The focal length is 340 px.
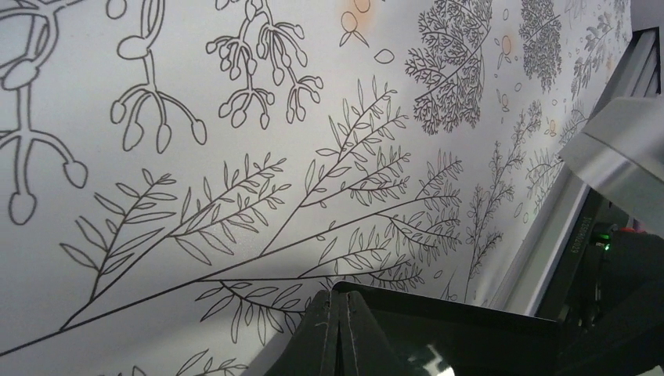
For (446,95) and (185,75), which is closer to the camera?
(185,75)

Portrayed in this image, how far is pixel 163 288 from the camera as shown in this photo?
0.232 feet

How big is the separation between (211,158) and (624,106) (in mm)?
103

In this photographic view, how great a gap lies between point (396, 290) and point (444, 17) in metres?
0.102

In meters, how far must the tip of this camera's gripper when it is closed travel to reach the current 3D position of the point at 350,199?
0.032

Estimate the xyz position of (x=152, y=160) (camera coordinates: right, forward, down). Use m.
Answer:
(-0.036, 0.068, -0.005)

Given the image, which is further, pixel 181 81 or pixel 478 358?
pixel 478 358

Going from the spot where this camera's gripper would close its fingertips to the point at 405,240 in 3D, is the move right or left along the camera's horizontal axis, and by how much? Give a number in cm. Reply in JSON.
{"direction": "right", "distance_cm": 2.4}

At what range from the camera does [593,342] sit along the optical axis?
0.378 ft

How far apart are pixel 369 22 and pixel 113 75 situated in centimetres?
7.2

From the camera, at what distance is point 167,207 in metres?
0.070

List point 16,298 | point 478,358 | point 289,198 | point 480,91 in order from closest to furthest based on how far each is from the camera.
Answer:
point 16,298
point 289,198
point 478,358
point 480,91

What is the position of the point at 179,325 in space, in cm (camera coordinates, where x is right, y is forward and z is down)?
(-3.3, 7.3, 3.0)

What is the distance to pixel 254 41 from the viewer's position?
0.080m

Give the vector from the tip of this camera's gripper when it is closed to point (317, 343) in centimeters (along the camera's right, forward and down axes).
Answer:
(-0.5, -3.0, -0.4)

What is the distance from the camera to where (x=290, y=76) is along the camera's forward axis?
87mm

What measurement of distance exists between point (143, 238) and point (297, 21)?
0.063 m

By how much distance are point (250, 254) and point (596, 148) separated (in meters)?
0.089

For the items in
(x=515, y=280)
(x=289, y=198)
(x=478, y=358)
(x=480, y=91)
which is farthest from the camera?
(x=515, y=280)

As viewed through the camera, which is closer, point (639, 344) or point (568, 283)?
point (639, 344)

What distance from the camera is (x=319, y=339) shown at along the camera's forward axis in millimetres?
66

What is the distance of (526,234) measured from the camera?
0.187 meters

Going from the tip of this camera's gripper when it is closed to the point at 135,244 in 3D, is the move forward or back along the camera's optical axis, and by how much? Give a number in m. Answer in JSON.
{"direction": "back", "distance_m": 0.028}

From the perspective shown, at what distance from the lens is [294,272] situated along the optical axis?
0.299ft

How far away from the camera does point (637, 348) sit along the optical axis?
10.6 cm

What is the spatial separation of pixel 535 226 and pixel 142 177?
8.12 inches

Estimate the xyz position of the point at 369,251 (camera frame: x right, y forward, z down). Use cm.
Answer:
(1.1, 10.9, 2.1)
